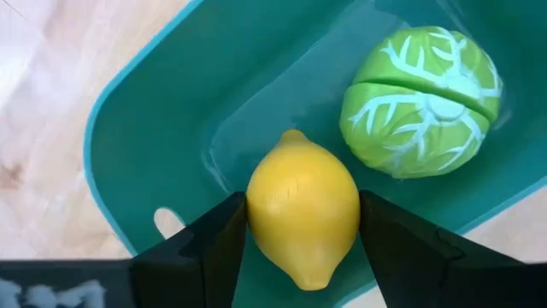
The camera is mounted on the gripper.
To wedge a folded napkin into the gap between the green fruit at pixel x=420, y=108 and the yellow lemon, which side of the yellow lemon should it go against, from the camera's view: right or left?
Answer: right
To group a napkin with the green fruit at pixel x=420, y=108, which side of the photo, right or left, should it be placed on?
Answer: right
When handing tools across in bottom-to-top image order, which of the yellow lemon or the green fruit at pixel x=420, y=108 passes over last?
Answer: the green fruit
